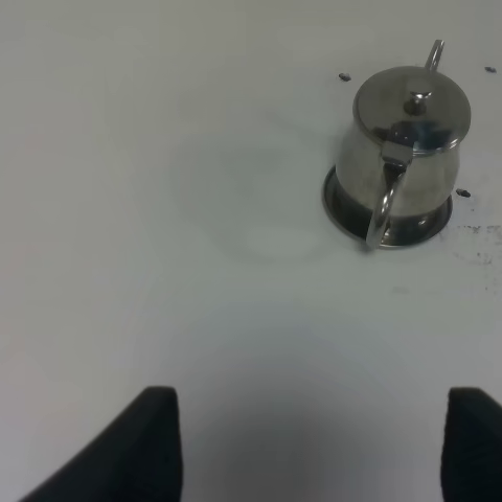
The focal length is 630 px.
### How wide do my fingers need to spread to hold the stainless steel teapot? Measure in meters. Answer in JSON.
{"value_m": 0.07}

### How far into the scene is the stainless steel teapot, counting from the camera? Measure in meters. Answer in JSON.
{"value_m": 0.38}

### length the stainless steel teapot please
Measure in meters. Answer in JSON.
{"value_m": 0.11}

